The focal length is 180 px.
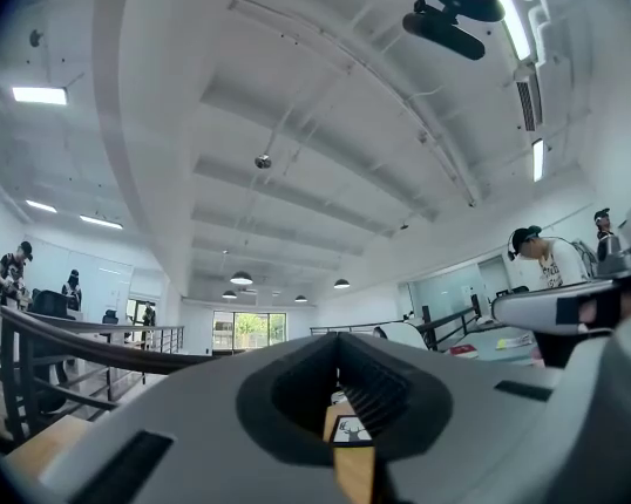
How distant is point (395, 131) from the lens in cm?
212.1

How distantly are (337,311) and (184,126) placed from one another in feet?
20.793

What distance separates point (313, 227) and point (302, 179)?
1761 millimetres

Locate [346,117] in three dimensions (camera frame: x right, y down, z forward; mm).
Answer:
(388, -1822, 2012)

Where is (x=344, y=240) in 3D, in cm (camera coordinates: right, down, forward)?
(91.5, -35.6, 559.5)

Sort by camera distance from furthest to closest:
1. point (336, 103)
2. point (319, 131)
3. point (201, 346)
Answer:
point (201, 346)
point (319, 131)
point (336, 103)

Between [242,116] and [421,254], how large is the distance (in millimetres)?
5046

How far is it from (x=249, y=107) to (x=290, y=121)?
582 mm

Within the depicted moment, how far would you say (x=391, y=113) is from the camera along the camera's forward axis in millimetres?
1722

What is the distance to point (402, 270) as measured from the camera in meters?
4.830

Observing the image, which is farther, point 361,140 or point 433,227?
point 433,227

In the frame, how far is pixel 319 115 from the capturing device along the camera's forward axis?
2011mm

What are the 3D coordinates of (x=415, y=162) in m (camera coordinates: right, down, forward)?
(1.743, -1.586, 2.607)

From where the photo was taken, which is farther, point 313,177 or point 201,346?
point 201,346

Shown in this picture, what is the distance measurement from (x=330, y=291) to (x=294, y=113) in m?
5.775

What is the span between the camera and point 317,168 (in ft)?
9.817

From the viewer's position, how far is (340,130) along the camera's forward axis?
87.38 inches

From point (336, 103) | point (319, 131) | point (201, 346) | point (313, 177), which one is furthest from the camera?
point (201, 346)

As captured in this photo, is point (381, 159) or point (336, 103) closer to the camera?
point (336, 103)

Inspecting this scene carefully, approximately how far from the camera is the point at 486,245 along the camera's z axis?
10.197ft

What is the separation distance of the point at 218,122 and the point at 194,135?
1.459 ft

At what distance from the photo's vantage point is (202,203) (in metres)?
3.714

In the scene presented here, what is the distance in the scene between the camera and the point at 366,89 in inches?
58.62
